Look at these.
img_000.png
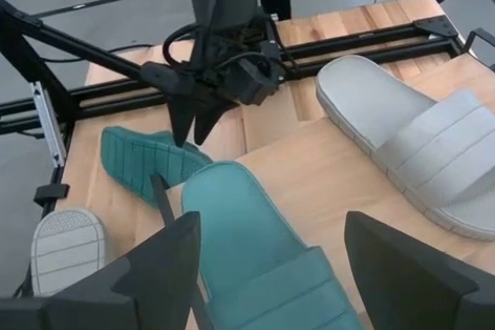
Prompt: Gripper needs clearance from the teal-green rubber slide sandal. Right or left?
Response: Right

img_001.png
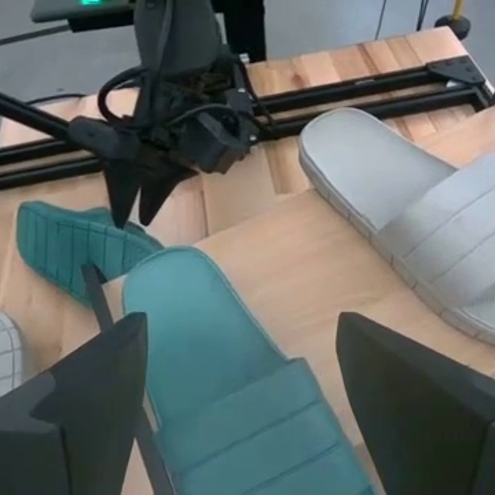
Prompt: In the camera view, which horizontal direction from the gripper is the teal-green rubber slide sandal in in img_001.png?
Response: Left

